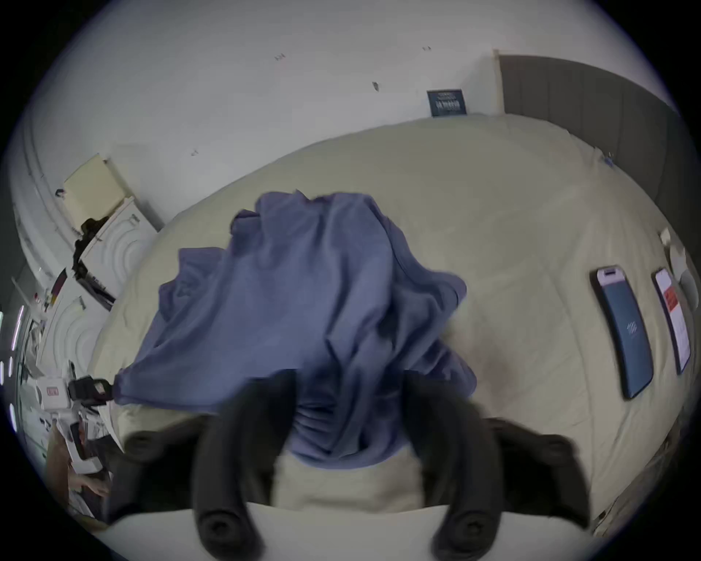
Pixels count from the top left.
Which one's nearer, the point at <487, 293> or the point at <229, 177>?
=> the point at <487, 293>
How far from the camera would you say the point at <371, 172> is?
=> 429 mm
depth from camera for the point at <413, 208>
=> 300 mm
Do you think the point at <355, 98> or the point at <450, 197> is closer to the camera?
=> the point at <450, 197>
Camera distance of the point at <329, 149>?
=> 756 mm
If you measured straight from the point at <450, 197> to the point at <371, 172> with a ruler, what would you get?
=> 210 mm
